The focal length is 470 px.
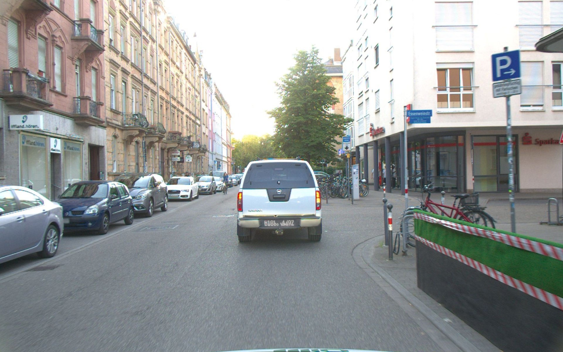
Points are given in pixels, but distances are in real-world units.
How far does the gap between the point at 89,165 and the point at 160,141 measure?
13.2 m

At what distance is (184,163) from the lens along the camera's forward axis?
2104 inches

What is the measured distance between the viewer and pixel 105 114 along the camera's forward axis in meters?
27.1

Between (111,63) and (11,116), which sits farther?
(111,63)

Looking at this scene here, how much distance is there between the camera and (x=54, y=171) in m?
21.1

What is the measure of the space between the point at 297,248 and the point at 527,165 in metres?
20.0

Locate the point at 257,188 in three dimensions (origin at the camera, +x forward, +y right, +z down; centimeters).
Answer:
(949, -57, 30)

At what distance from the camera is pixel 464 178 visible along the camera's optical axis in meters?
25.4

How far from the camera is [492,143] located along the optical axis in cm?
2515

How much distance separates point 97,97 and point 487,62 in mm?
20523

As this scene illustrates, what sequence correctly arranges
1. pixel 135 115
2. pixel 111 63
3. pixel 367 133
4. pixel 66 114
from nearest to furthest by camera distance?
1. pixel 66 114
2. pixel 111 63
3. pixel 135 115
4. pixel 367 133

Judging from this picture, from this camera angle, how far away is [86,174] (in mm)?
23941

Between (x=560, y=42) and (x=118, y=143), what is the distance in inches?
1029

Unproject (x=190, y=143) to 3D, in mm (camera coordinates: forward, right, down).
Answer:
(50055, -10152, -3027)

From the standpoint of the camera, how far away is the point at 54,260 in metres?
9.42

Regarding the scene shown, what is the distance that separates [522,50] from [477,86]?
53.5 feet

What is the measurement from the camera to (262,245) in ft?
32.9

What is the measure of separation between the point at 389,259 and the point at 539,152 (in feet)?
68.2

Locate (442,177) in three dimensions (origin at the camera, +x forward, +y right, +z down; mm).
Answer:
(25993, 8610, 214)

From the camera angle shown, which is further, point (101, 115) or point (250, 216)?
point (101, 115)

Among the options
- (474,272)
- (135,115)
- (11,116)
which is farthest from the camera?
(135,115)

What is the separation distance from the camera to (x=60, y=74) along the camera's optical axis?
21731 mm

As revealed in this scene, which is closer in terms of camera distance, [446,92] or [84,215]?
[84,215]
